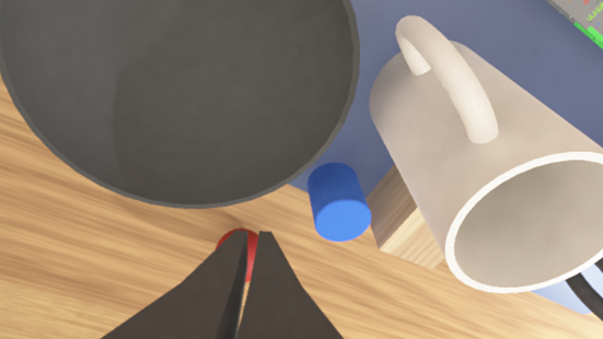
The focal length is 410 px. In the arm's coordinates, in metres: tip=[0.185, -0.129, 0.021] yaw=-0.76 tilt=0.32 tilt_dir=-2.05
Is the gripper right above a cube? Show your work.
Cube: at (401, 222)
Going straight down, the gripper lands at: (252, 95)
Error right in the image ≈ 0.082 m
Error up in the image ≈ -0.064 m
Image right, in the arm's axes = (cos(yaw), sin(yaw)) = (cos(-0.76), sin(-0.76)) = (0.725, -0.689)
Image up, in the arm's axes = (-sin(yaw), cos(yaw)) = (0.689, 0.725)
Move = error right * image right + error up * image up = 0.082 * (0.725, -0.689) + (-0.064) * (0.689, 0.725) = (0.015, -0.103) m
Target = tip + move = (0.185, -0.129) + (0.015, -0.103) = (0.200, -0.232) m
Distance to move = sqrt(0.015^2 + (-0.103)^2) = 0.104 m
Lined up (within 0.02 m)? 0.104 >= 0.02, so no
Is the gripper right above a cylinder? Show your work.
Cylinder: at (337, 202)
Going straight down, the gripper lands at: (252, 95)
Error right in the image ≈ 0.045 m
Error up in the image ≈ -0.051 m
Image right, in the arm's axes = (cos(yaw), sin(yaw)) = (cos(-0.76), sin(-0.76)) = (0.725, -0.689)
Image up, in the arm's axes = (-sin(yaw), cos(yaw)) = (0.689, 0.725)
Move = error right * image right + error up * image up = 0.045 * (0.725, -0.689) + (-0.051) * (0.689, 0.725) = (-0.003, -0.068) m
Target = tip + move = (0.185, -0.129) + (-0.003, -0.068) = (0.182, -0.197) m
Distance to move = sqrt((-0.003)^2 + (-0.068)^2) = 0.068 m
Lined up (within 0.02 m)? 0.068 >= 0.02, so no
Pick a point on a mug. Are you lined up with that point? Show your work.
Mug: at (460, 167)
Going straight down, the gripper lands at: (252, 95)
Error right in the image ≈ 0.072 m
Error up in the image ≈ 0.014 m, ignoring height (the point only appears below the landing spot because of the viewpoint)
Image right, in the arm's axes = (cos(yaw), sin(yaw)) = (cos(-0.76), sin(-0.76)) = (0.725, -0.689)
Image up, in the arm's axes = (-sin(yaw), cos(yaw)) = (0.689, 0.725)
Move = error right * image right + error up * image up = 0.072 * (0.725, -0.689) + 0.014 * (0.689, 0.725) = (0.062, -0.039) m
Target = tip + move = (0.185, -0.129) + (0.062, -0.039) = (0.247, -0.168) m
Distance to move = sqrt(0.062^2 + (-0.039)^2) = 0.073 m
Lined up (within 0.02 m)? 0.073 >= 0.02, so no
